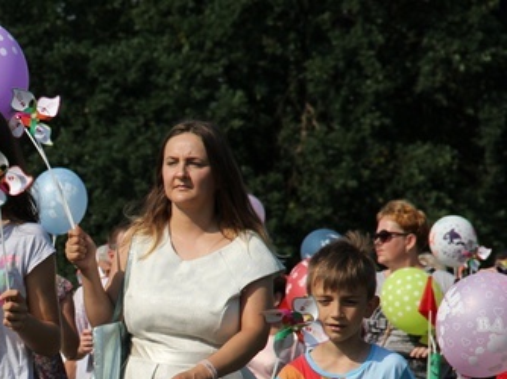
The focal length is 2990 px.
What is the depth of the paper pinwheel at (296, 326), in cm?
1086.0
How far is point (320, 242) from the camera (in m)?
25.951
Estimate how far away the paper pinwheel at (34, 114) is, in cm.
1092.5
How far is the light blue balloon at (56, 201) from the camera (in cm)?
1366.3
